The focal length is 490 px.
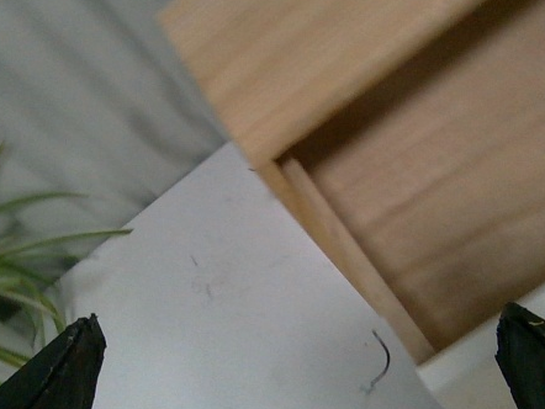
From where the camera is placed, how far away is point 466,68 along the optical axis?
0.318 meters

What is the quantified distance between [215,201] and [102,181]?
13.8 cm

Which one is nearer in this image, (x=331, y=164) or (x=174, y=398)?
(x=331, y=164)

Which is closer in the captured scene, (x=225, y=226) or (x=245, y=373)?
(x=245, y=373)

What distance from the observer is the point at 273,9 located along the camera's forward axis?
12.64 inches

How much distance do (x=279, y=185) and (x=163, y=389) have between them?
11.16 inches

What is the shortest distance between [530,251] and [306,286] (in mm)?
226

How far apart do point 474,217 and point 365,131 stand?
0.097 m

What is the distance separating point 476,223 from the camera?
26.3 cm

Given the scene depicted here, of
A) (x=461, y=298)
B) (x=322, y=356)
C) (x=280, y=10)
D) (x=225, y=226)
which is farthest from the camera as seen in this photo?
(x=225, y=226)

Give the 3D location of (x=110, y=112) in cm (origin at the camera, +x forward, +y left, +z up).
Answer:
(52.2, 17.5, 9.9)

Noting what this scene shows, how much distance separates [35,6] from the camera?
431mm

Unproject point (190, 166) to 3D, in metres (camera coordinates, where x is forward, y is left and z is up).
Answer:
(0.615, 0.104, 0.047)

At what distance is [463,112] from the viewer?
0.302 m

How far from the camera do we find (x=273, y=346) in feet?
1.387

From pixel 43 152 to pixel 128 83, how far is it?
120mm

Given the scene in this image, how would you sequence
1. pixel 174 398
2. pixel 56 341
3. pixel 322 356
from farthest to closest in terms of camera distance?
pixel 174 398 > pixel 322 356 > pixel 56 341

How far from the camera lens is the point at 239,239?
0.513 m

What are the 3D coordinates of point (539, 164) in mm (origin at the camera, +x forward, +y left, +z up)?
(263, -138, 21)

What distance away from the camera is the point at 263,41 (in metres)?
0.304

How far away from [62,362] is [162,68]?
18.75 inches

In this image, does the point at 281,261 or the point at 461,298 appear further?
the point at 281,261

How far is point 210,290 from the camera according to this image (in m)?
0.495
